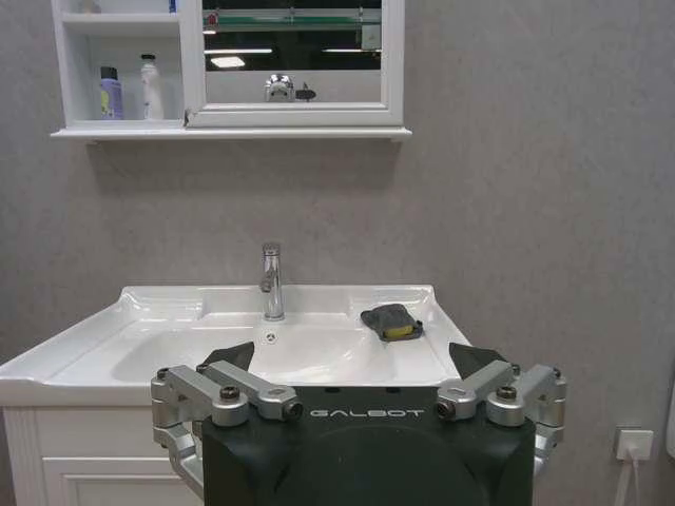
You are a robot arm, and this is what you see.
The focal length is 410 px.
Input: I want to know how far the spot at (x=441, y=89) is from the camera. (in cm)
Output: Depth: 99.8 centimetres.
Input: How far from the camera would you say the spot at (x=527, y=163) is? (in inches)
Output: It's about 40.5 inches away.
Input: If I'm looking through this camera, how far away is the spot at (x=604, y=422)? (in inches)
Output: That's 45.2 inches.
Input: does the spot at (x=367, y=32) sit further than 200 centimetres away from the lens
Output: nope
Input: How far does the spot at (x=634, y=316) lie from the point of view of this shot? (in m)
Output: Looks like 1.095 metres.
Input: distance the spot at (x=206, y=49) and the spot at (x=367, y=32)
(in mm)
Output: Looks like 358 millimetres.
